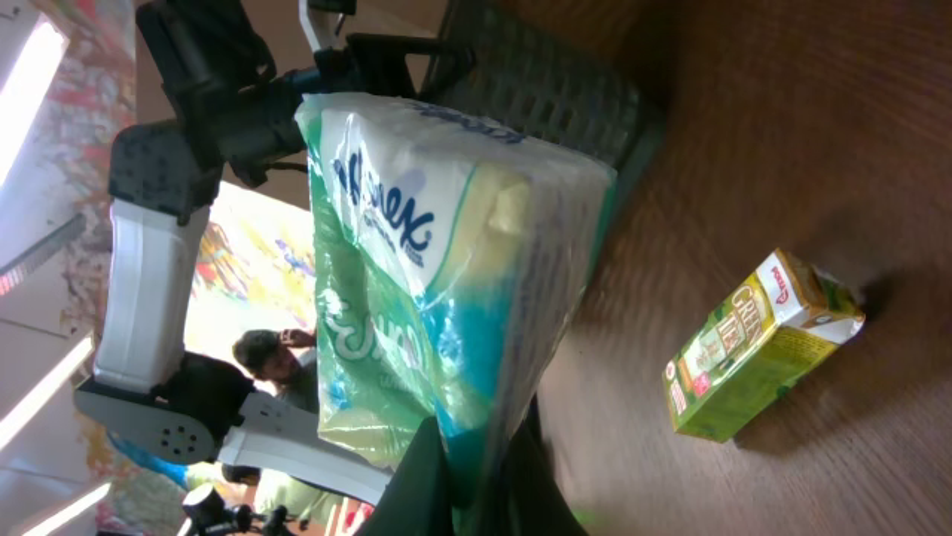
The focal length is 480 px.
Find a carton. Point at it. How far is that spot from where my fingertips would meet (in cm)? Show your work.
Where the fingertips would meet: at (470, 443), depth ≈ 9.5 cm
Carton: at (789, 317), depth ≈ 26.3 cm
Ahead = object depth − fingertip depth = 26.3 − 9.5 = 16.8 cm
Right of the fingertips ≈ 17.5 cm
Down from the fingertips ≈ -0.6 cm
Distance = √(ahead² + right² + down²) = √(16.8² + 17.5² + (-0.6)²) = 24.3 cm
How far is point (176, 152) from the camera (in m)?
0.367
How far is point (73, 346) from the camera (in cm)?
267.8
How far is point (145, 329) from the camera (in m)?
0.427
